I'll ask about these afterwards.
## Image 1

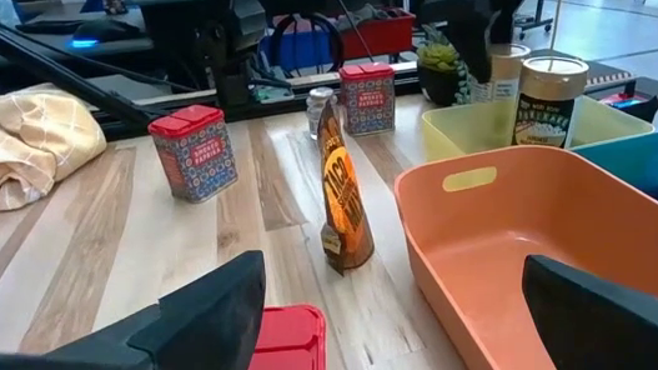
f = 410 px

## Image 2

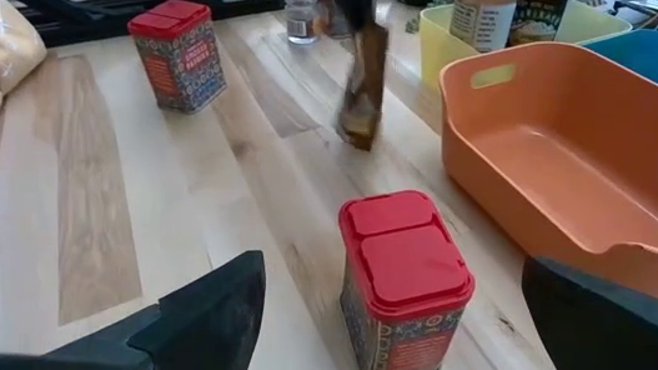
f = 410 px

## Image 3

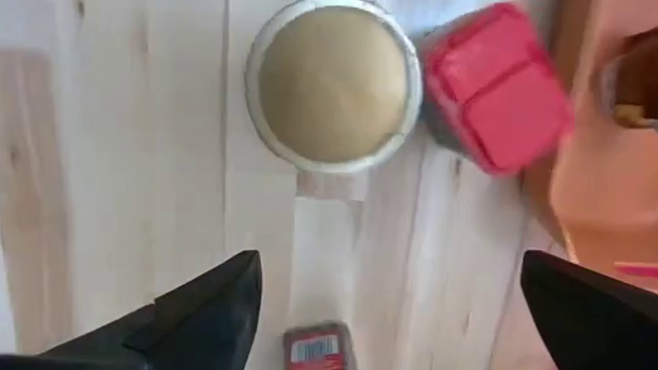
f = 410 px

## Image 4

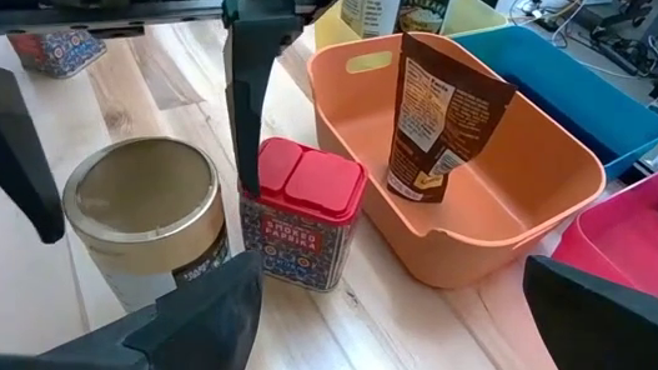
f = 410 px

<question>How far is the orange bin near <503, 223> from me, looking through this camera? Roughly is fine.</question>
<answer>31 cm</answer>
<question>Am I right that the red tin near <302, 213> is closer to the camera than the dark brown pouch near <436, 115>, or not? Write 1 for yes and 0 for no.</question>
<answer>1</answer>
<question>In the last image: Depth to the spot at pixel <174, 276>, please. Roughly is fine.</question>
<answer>17 cm</answer>
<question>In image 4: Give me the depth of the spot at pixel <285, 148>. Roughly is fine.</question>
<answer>23 cm</answer>
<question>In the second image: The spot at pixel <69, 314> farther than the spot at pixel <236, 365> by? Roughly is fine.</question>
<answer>15 cm</answer>
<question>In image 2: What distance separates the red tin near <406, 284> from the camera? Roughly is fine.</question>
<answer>15 cm</answer>
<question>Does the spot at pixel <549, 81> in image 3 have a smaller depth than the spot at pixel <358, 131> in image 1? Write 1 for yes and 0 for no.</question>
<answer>1</answer>
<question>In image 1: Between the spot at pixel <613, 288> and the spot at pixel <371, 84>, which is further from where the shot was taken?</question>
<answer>the spot at pixel <371, 84></answer>
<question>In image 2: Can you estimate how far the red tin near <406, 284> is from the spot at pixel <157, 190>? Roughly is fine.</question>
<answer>23 cm</answer>
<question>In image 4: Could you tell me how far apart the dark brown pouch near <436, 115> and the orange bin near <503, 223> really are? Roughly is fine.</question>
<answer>11 cm</answer>
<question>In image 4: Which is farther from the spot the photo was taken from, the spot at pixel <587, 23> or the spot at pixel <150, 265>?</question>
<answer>the spot at pixel <587, 23></answer>
